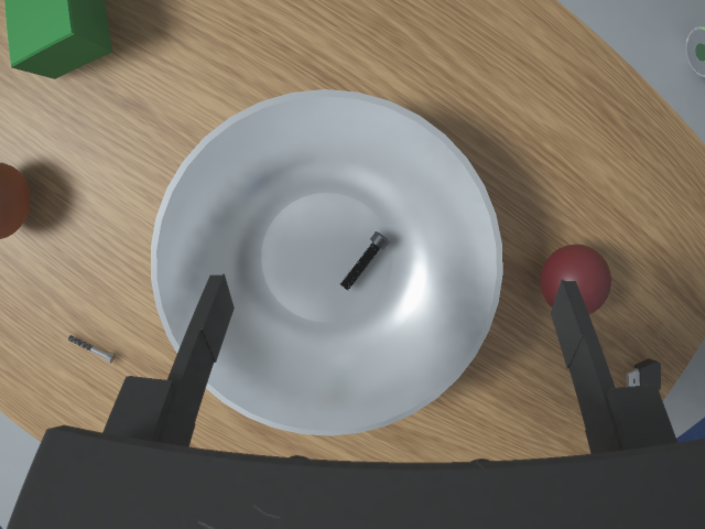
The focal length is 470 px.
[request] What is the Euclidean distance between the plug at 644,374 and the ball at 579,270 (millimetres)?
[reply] That's roughly 114 millimetres.
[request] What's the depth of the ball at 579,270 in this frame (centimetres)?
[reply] That's 21.5 centimetres.
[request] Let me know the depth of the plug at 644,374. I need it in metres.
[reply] Somewhere near 0.261 metres.
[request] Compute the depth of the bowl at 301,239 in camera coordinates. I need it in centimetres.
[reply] Estimated at 23.9 centimetres.
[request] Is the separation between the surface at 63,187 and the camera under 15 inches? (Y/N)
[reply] Y
